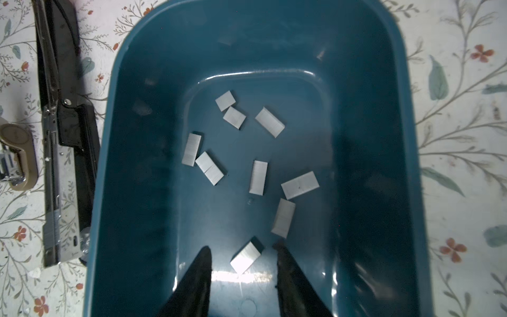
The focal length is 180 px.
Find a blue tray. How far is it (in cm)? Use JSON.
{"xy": [310, 60], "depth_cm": 14.5}
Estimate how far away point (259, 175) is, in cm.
15.0
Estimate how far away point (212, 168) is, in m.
0.156
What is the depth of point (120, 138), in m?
0.114
